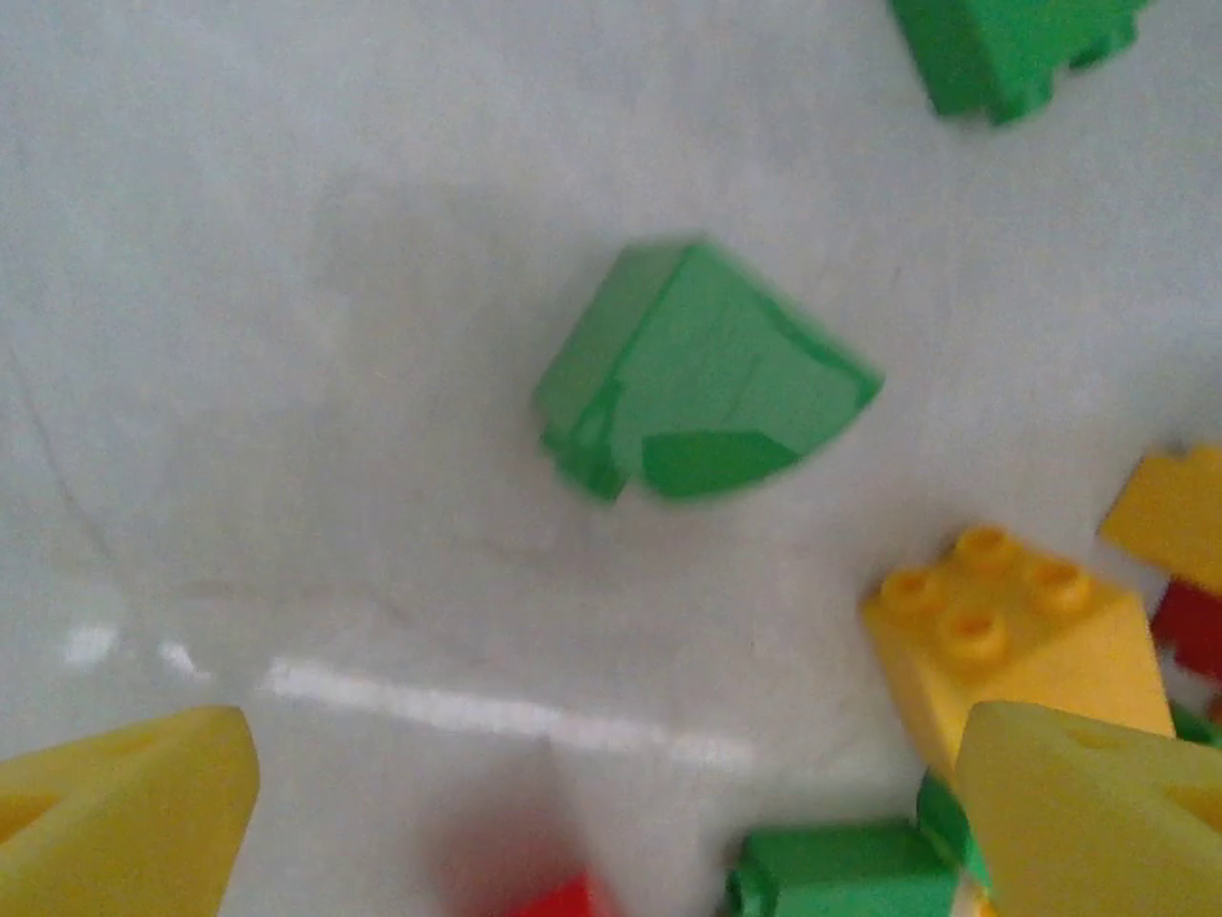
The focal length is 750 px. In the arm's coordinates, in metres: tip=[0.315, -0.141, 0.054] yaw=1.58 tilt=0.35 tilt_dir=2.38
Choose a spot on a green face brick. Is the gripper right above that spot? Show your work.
Green face brick: pixel (990, 56)
Going straight down, the gripper lands at: (552, 626)
Error right in the picture ~ 0.061 m
Error up in the picture ~ 0.086 m
Picture right, in the arm's axes = (cos(yaw), sin(yaw)) = (cos(1.58), sin(1.58)) = (-0.009, 1.000)
Picture up, in the arm's axes = (-sin(yaw), cos(yaw)) = (-1.000, -0.009)
Move = error right * picture right + error up * picture up = 0.061 * (-0.009, 1.000) + 0.086 * (-1.000, -0.009) = (-0.087, 0.060) m
Target = tip + move = (0.315, -0.141) + (-0.087, 0.060) = (0.228, -0.081) m
Length of the move = sqrt((-0.087)**2 + 0.060**2) = 0.106 m
Lined up (within 0.02 m)? 0.106 >= 0.02, so no
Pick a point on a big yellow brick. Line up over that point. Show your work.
Big yellow brick: pixel (1003, 621)
Going straight down, the gripper lands at: (552, 626)
Error right in the picture ~ 0.068 m
Error up in the picture ~ 0.003 m
Picture right, in the arm's axes = (cos(yaw), sin(yaw)) = (cos(1.58), sin(1.58)) = (-0.009, 1.000)
Picture up, in the arm's axes = (-sin(yaw), cos(yaw)) = (-1.000, -0.009)
Move = error right * picture right + error up * picture up = 0.068 * (-0.009, 1.000) + 0.003 * (-1.000, -0.009) = (-0.004, 0.068) m
Target = tip + move = (0.315, -0.141) + (-0.004, 0.068) = (0.311, -0.073) m
Length of the move = sqrt((-0.004)**2 + 0.068**2) = 0.068 m
Lined up before the move (within 0.02 m)? 0.068 >= 0.02, so no
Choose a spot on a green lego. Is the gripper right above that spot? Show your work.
Green lego: pixel (690, 383)
Going straight down, the gripper lands at: (552, 626)
Error right in the picture ~ 0.011 m
Error up in the picture ~ 0.044 m
Picture right, in the arm's axes = (cos(yaw), sin(yaw)) = (cos(1.58), sin(1.58)) = (-0.009, 1.000)
Picture up, in the arm's axes = (-sin(yaw), cos(yaw)) = (-1.000, -0.009)
Move = error right * picture right + error up * picture up = 0.011 * (-0.009, 1.000) + 0.044 * (-1.000, -0.009) = (-0.044, 0.011) m
Target = tip + move = (0.315, -0.141) + (-0.044, 0.011) = (0.271, -0.130) m
Length of the move = sqrt((-0.044)**2 + 0.011**2) = 0.045 m
Lined up (within 0.02 m)? 0.045 >= 0.02, so no
